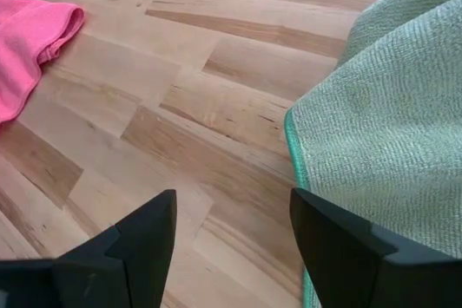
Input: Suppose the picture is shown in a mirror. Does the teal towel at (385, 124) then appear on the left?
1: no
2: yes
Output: 2
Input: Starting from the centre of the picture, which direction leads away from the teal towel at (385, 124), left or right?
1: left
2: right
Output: 1
